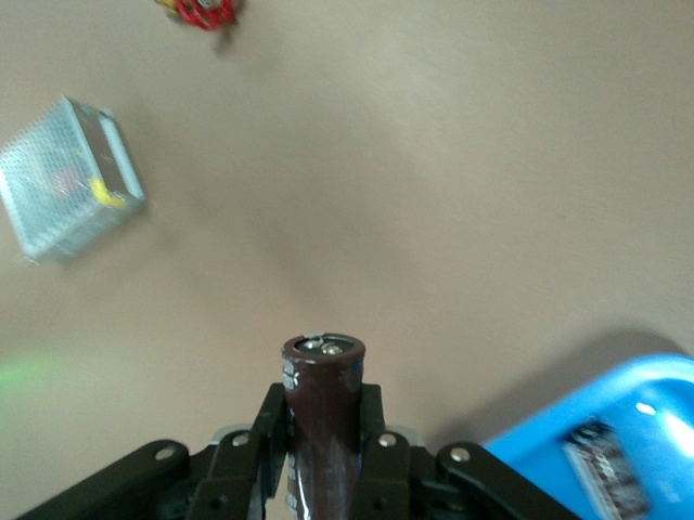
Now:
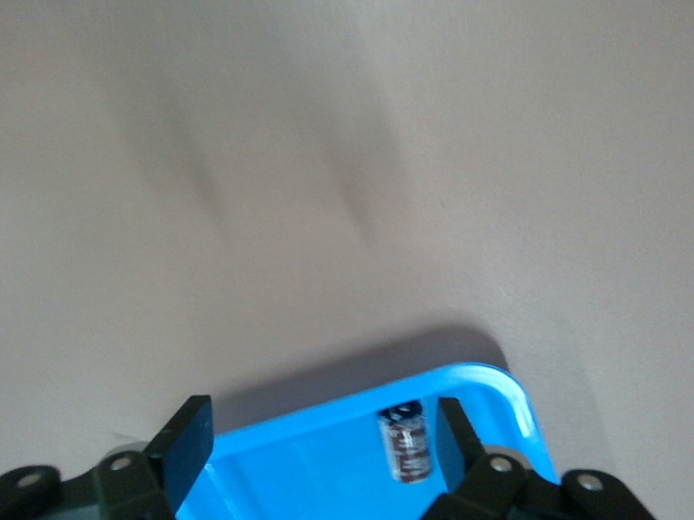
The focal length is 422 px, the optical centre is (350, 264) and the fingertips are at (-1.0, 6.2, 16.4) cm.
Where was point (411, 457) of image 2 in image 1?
[617, 486]
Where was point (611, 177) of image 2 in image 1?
out of view
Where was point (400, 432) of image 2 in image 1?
[592, 455]
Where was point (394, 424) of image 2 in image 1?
[582, 446]
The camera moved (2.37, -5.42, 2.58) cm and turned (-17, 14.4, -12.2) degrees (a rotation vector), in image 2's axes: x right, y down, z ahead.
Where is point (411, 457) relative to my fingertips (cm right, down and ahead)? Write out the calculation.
Match in image 1: (617, 486)
Lens distortion: small
Corrected for the turn = (617, 486) rotated by (17, -14.4, 12.2) degrees = (438, 361)
Parallax in y = 361 − 457 = -96 px
Pixels from centre = 361 − 264 = 97 px
Depth = (focal length × move down − pixels from centre × move ahead) ÷ parallax = (422 × (-5.42) − 97 × 2.58) ÷ (-96) = (-2287.24 − 250.26) ÷ (-96) = -2537.5 ÷ (-96) = 26.4 cm
Right of the camera = (x − centre x) × depth ÷ focal length = (411 − 350) × 26.4 ÷ 422 = 3.8 cm
Down from the camera = (y − centre y) × depth ÷ focal length = (457 − 264) × 26.4 ÷ 422 = 12.1 cm
From the fingertips = (right, down, depth) − fingertips = (3.8, 12.1, 26.4) − (-1.0, 6.2, 16.4) = (4.8, 5.9, 10.0) cm
Between the fingers? no
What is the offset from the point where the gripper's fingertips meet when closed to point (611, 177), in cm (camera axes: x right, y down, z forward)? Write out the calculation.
Match in image 1: out of view, so can't triangulate
Estimated depth ≈ 23.9 cm
Right of the camera = (x − centre x) × depth ÷ focal length = (611 − 350) × 23.9 ÷ 422 = 14.8 cm
Down from the camera = (y − centre y) × depth ÷ focal length = (177 − 264) × 23.9 ÷ 422 = -4.9 cm
From the fingertips = (right, down, depth) − fingertips = (14.8, -4.9, 23.9) − (-1.0, 6.2, 16.4) = (15.8, -11.1, 7.5) cm
Between the fingers? no
